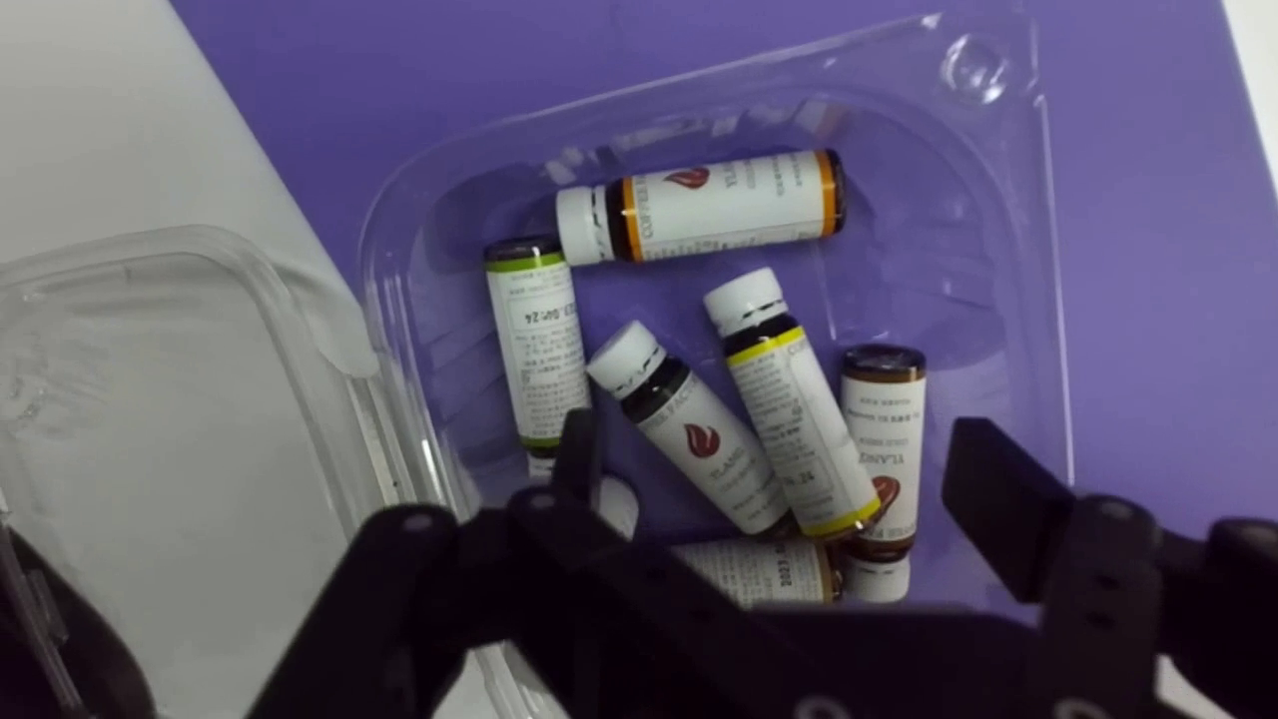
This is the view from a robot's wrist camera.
Hey, how wide's the orange-banded bottle at (733, 204)?
a) 0.023 meters
b) 0.046 meters
a)
I'm wondering how far the yellow-banded bottle at (804, 429) is from the container at (1046, 257).
a) 0.092 meters
b) 0.167 meters
a)
Can you estimate how long the orange-banded bottle at (733, 204) is?
a) 0.027 meters
b) 0.129 meters
c) 0.077 meters
d) 0.046 meters
c)
how far the green-banded bottle at (538, 339) from the orange-banded bottle at (733, 204)
a) 0.066 meters
b) 0.140 meters
a)
